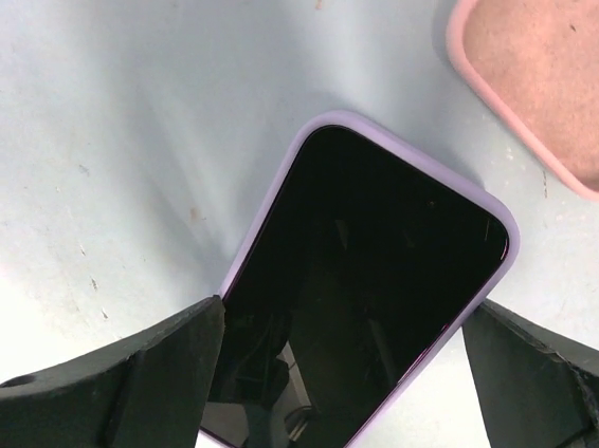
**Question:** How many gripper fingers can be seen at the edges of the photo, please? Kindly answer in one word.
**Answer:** Two

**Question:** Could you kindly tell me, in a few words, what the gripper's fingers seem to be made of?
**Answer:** Dark rubber or plastic

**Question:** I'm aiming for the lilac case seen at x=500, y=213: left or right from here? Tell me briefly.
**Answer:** Confirmed: right.

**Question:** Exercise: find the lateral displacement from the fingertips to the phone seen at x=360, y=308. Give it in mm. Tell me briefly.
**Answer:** Roughly 7 millimetres to the right.

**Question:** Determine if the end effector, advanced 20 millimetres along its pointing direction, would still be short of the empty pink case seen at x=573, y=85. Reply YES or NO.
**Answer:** YES

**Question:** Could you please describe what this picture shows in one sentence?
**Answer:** A glossy black, phone-like object with a lilac rim sits between two dark gripper fingers over a scuffed pale surface, with part of a pink case-like object at the top right.

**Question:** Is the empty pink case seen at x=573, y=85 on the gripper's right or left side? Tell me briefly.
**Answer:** right

